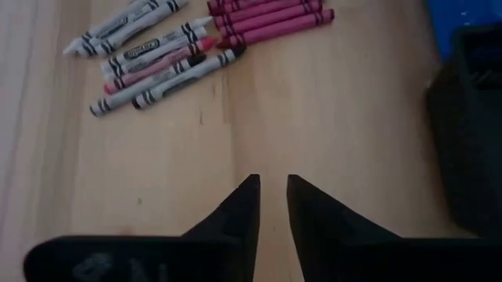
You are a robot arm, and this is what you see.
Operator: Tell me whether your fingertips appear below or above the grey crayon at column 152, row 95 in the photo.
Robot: below
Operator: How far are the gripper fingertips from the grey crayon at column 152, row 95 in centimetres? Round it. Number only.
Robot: 12
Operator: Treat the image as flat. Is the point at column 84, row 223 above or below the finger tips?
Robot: below
